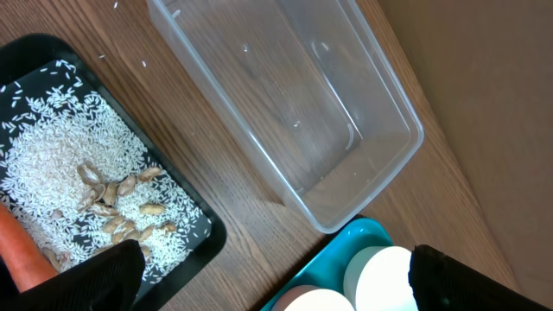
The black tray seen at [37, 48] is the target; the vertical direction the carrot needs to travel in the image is up.
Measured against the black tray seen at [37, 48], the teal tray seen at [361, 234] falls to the right in the image.
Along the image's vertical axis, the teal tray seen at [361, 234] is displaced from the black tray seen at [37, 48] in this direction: down.
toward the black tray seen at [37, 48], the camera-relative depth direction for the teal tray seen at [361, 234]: closer
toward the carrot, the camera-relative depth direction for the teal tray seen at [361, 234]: closer
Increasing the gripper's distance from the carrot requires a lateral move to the right.
